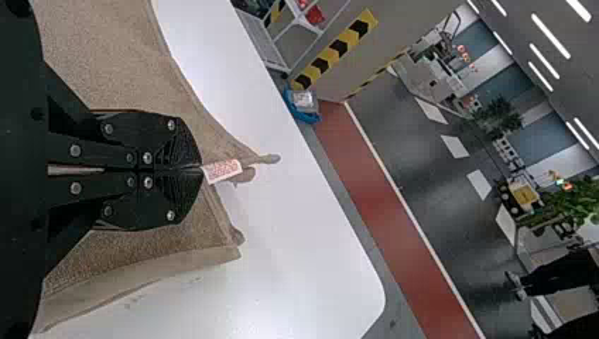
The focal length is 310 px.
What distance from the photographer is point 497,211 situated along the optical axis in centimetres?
637.1

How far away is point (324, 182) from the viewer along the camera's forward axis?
48.7 cm

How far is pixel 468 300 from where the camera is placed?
109.12 inches

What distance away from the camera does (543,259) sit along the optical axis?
5401 millimetres

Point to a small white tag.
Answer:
(222, 170)

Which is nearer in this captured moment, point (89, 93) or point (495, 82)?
point (89, 93)

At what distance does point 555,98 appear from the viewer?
1014.0cm

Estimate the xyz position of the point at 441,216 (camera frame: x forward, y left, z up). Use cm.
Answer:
(351.7, -158.1, -56.0)

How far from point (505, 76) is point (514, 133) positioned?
2.298 meters

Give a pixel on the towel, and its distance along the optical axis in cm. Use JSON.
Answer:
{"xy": [120, 57], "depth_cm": 31.4}

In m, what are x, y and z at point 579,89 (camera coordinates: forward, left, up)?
(7.250, -6.570, 1.871)

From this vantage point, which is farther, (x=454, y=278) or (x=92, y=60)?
(x=454, y=278)

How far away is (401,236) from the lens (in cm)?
249.2

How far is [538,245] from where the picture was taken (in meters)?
6.827

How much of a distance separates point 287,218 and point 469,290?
3223 millimetres

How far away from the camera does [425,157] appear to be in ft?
14.462

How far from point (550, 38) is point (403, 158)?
588.8cm

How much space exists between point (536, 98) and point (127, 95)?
1490.1cm

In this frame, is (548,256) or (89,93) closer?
(89,93)
